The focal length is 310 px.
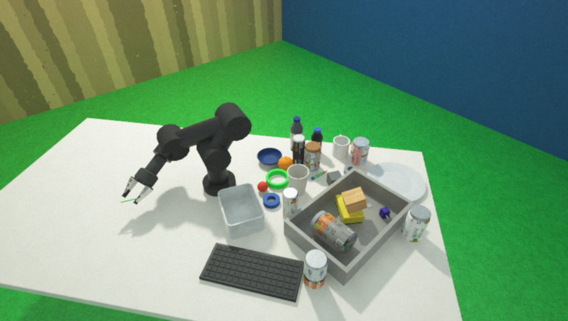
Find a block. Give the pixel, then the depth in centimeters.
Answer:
(354, 200), 105.5 centimeters

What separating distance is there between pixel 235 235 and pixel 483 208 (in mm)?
2046

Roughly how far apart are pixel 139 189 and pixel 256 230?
52.5 cm

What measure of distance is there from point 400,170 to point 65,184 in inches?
54.28

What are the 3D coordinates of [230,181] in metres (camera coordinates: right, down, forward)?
(-0.209, 0.083, 1.234)

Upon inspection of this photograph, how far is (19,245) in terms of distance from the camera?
1.06 m

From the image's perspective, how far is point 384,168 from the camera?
4.344ft

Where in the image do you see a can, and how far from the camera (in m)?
(298,149), 1.292 m

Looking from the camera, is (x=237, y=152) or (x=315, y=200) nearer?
(x=315, y=200)

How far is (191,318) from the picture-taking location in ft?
2.86

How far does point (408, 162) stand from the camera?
1.37m

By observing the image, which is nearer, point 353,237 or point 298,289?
point 298,289

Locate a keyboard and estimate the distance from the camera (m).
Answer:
[254,271], 0.960 m

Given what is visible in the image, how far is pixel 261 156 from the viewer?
4.551ft

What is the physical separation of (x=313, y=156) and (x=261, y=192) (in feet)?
0.82

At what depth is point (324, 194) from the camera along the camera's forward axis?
1129 millimetres

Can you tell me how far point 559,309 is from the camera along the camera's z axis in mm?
1738

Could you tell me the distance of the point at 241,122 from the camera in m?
1.07

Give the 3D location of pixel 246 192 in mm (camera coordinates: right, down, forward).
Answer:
(-144, 124, 1196)

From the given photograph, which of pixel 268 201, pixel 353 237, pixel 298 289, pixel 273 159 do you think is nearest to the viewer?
pixel 298 289
